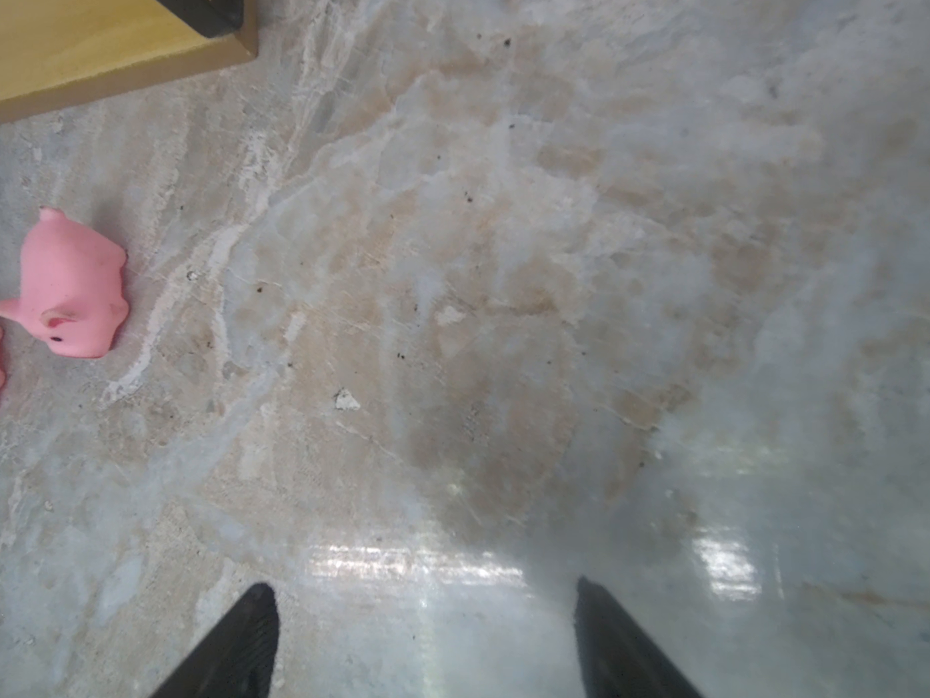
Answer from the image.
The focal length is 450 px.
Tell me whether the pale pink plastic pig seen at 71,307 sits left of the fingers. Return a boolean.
True

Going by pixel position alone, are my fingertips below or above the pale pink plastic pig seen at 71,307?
In the photo, the fingertips are below the pale pink plastic pig seen at 71,307.

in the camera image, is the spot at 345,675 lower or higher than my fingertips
The spot at 345,675 is lower in the camera image.

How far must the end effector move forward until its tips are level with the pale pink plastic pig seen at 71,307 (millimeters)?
85 millimetres from the fingertips.

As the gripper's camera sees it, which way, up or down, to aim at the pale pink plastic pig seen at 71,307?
Looks like up.

